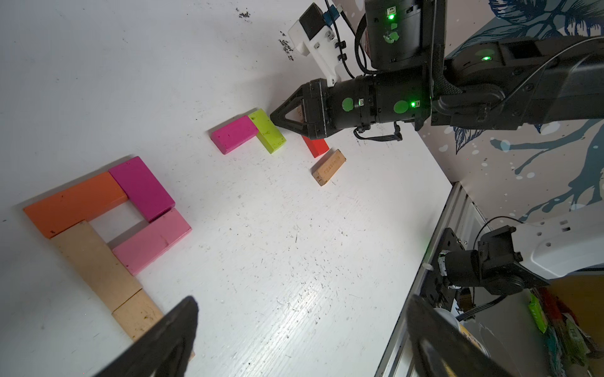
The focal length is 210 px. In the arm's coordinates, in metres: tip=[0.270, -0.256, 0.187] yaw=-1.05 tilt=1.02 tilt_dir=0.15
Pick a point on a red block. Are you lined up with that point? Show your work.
Red block: at (315, 147)
Where the gripper would land if lowered straight down: (220, 298)
Gap right in the picture ~ 0.119 m
Gap up in the picture ~ 0.213 m
Picture right, in the arm's axes = (cos(yaw), sin(yaw)) = (cos(-1.05), sin(-1.05)) = (0.498, -0.867)
Picture up, in the arm's axes = (-sin(yaw), cos(yaw)) = (0.867, 0.498)
Move = gap right * picture right + gap up * picture up = 0.119 * (0.498, -0.867) + 0.213 * (0.867, 0.498) = (0.244, 0.003) m
Target = tip + move = (0.270, -0.256) + (0.244, 0.003) = (0.514, -0.253) m
Length of the move = sqrt(0.244**2 + 0.003**2) = 0.244 m
Lined up (within 0.02 m)? 0.244 >= 0.02, so no
